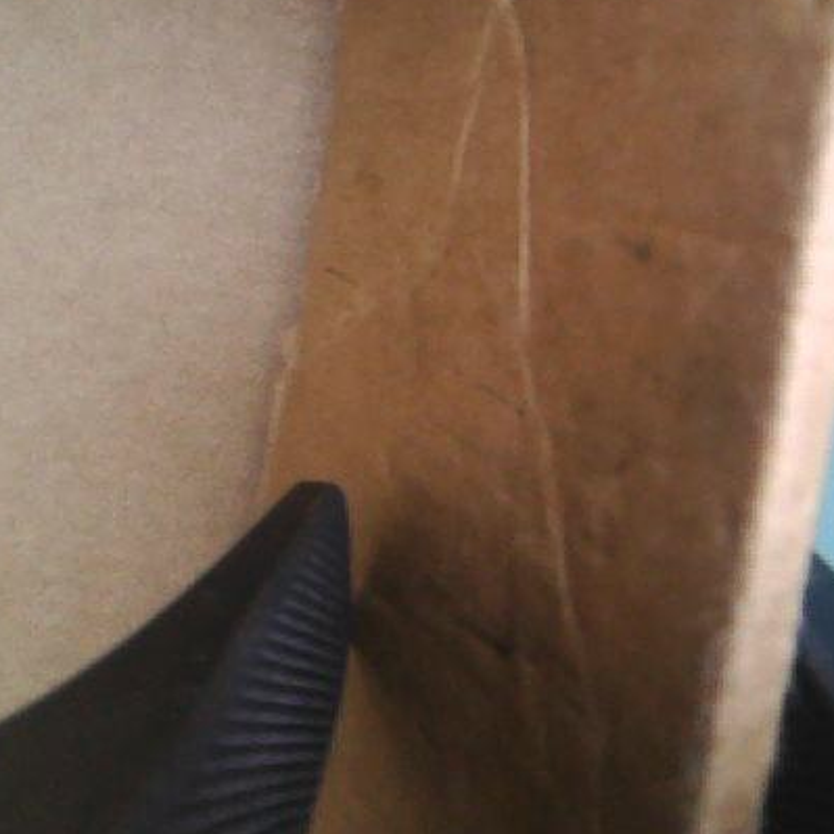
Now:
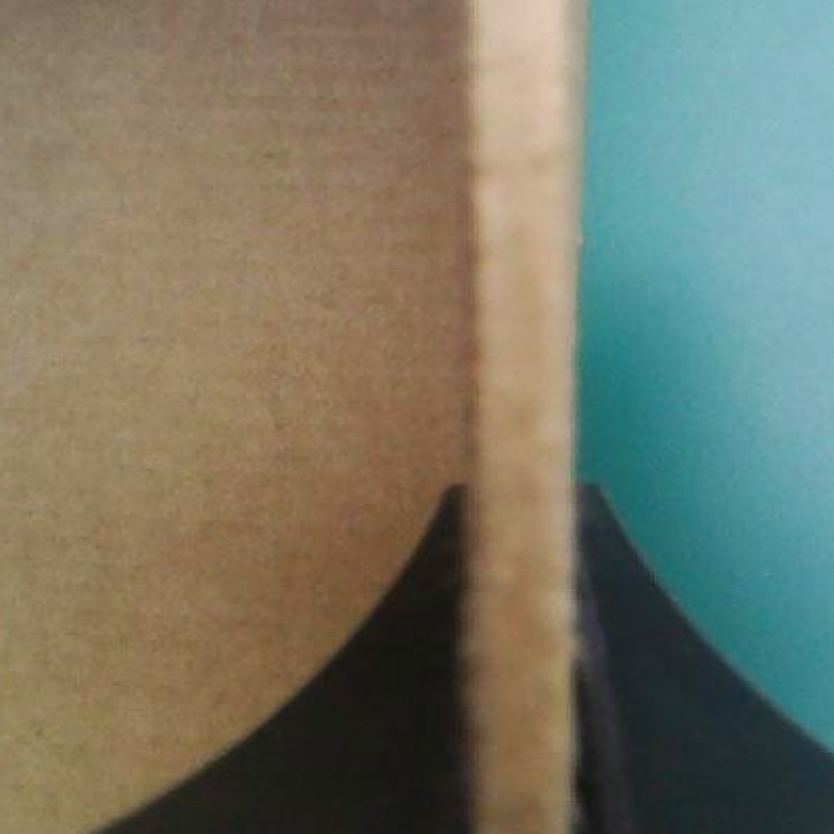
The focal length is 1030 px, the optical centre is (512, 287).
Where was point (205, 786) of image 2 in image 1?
on the gripper
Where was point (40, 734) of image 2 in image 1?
out of view
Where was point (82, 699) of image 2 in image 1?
out of view
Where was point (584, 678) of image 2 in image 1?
on the gripper
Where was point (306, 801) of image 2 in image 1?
on the gripper
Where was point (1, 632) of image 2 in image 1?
out of view
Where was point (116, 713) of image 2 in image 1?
out of view
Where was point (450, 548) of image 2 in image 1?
on the gripper
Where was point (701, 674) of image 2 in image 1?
on the gripper
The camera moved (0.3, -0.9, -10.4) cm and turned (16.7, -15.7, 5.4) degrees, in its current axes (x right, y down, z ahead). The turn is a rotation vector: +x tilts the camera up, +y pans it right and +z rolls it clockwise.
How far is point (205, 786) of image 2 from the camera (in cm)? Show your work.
In image 1: it moves with the camera, so can't triangulate
Depth ≈ 6.4 cm
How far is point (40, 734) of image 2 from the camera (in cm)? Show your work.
In image 1: out of view, so can't triangulate
Depth ≈ 16.7 cm
